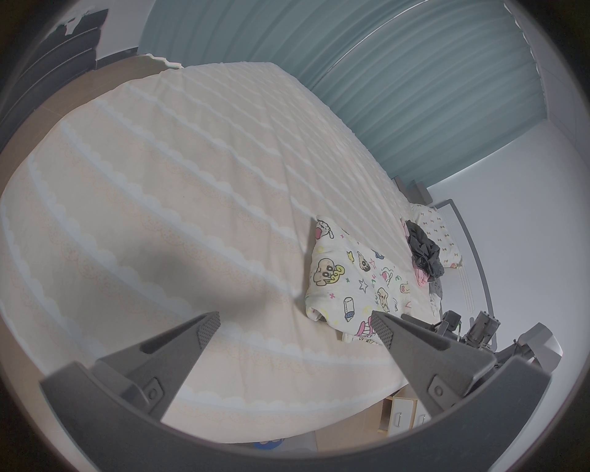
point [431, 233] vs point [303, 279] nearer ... point [303, 279]
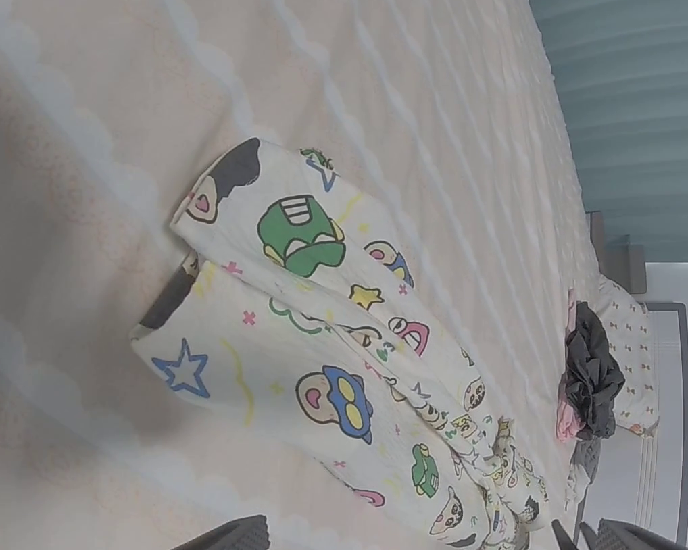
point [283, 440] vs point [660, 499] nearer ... point [283, 440]
